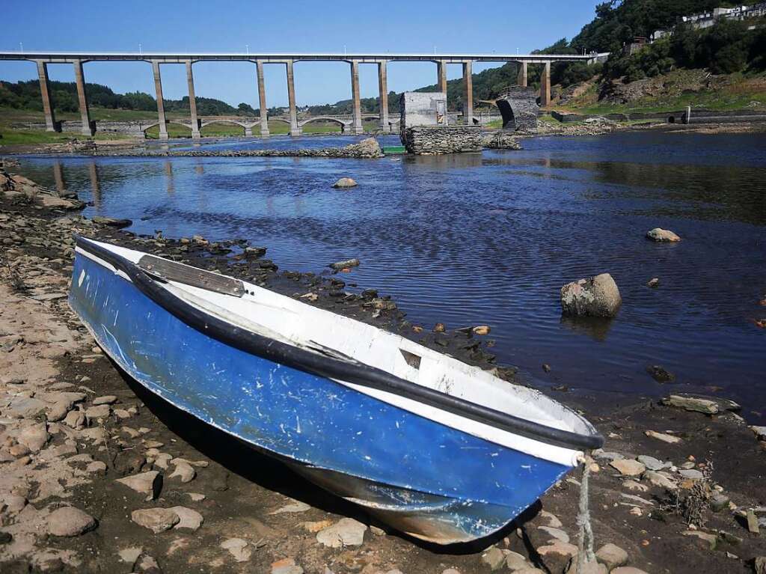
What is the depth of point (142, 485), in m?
4.230
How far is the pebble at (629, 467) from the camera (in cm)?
486.7
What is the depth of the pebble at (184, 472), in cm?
451.6
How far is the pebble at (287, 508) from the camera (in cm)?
423.0
